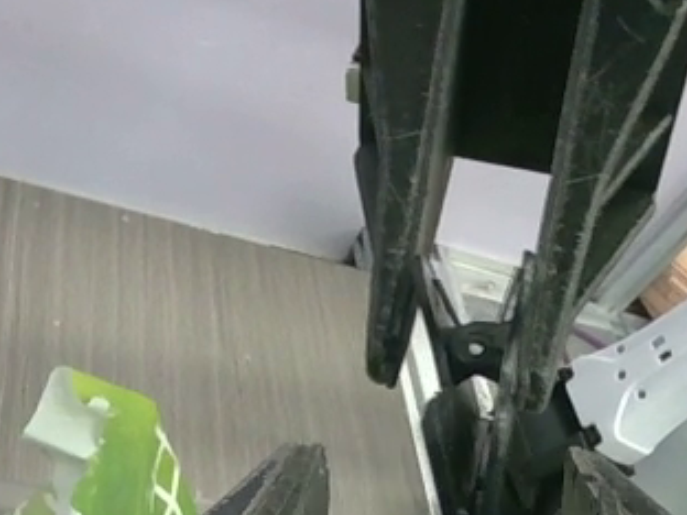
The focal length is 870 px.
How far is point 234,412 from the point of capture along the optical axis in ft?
1.971

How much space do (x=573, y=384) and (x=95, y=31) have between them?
1.333 ft

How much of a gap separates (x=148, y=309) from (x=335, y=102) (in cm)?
21.9

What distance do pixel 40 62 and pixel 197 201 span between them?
0.513ft

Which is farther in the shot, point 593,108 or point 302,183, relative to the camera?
point 302,183

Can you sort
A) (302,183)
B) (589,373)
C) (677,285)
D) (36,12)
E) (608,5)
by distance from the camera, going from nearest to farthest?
(608,5) → (589,373) → (36,12) → (302,183) → (677,285)

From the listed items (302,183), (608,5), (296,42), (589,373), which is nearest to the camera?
(608,5)

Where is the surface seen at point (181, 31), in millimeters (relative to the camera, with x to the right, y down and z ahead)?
(-112, -158, 653)

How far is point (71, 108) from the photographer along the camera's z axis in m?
0.674

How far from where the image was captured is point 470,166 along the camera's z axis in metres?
0.797

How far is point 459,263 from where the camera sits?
2.783 ft

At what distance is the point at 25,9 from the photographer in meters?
0.626

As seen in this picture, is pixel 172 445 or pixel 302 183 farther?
pixel 302 183

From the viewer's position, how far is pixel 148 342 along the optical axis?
24.05 inches

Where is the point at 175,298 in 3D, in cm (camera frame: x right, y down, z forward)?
(-12.1, 3.1, 65.3)

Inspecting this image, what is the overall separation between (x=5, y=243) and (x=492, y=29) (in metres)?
0.499

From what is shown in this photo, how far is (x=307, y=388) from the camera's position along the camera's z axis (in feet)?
2.121

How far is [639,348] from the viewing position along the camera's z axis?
0.509 metres

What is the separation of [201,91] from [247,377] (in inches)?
8.63

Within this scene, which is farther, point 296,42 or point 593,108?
point 296,42

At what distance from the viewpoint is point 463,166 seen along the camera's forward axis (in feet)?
2.608

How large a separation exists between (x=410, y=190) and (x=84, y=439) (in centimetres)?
19.3

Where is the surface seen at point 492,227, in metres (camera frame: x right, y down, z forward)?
(0.147, -0.029, 0.851)
